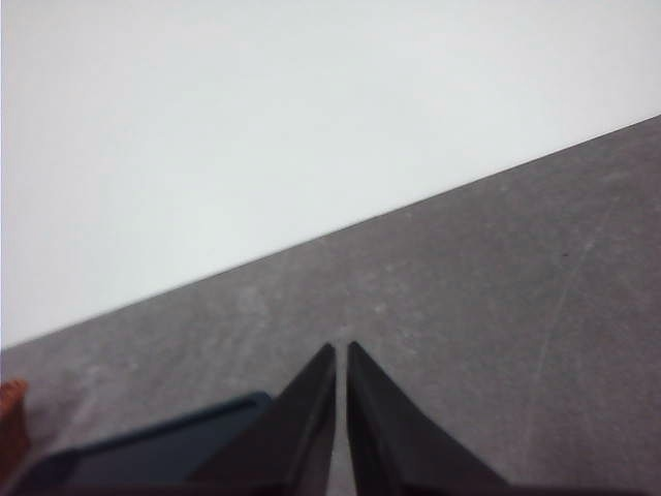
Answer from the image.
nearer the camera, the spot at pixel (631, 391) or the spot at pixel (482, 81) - the spot at pixel (631, 391)
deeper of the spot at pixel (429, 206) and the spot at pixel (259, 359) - the spot at pixel (429, 206)
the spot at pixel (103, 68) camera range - 27.7 in
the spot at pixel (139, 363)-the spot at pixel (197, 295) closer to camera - the spot at pixel (139, 363)
